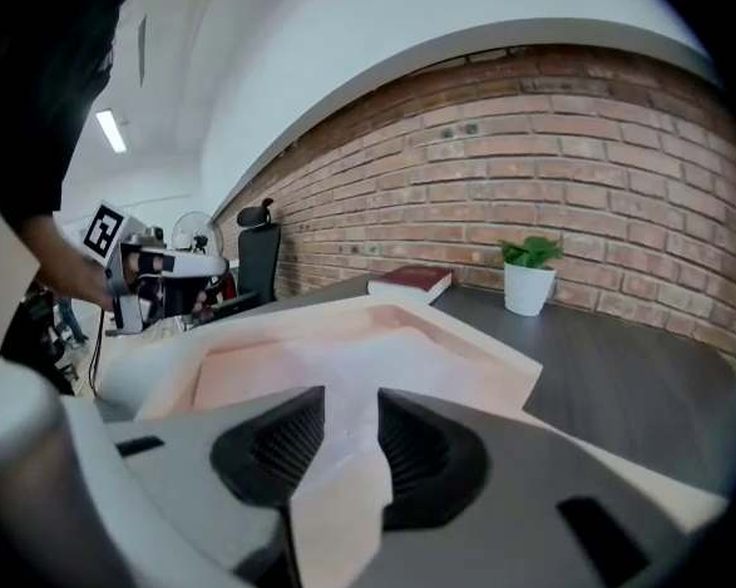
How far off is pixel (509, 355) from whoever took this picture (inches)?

6.2 in

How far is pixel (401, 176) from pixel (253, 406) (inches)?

26.4 in

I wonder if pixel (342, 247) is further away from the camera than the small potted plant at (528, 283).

Yes

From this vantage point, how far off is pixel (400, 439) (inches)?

3.2 in

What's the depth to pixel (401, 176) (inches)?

21.8 in

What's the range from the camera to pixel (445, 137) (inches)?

17.0 in

